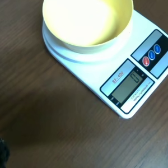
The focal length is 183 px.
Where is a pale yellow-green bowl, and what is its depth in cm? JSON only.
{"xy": [88, 11], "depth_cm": 28.2}
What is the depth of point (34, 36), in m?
0.318
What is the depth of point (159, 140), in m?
0.261
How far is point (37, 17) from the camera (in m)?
0.331
